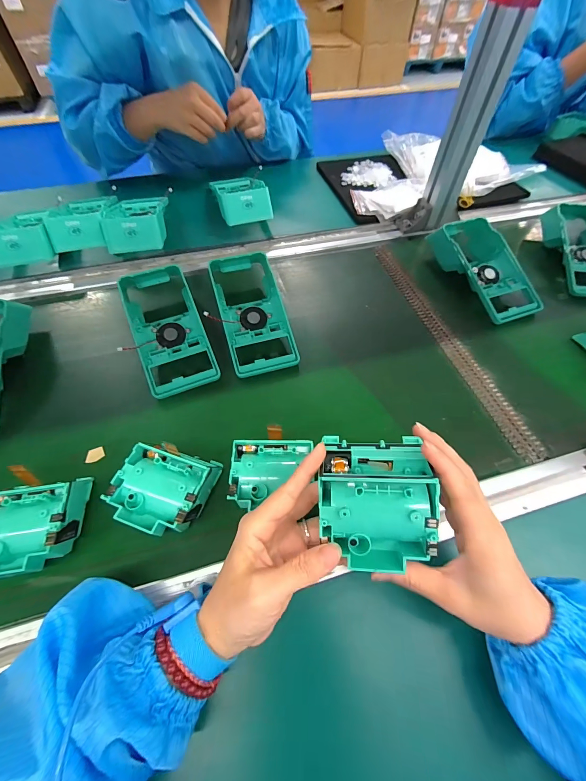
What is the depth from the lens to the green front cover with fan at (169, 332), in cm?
39.6
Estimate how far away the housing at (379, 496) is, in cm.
21.5
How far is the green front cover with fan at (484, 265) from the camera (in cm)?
46.4
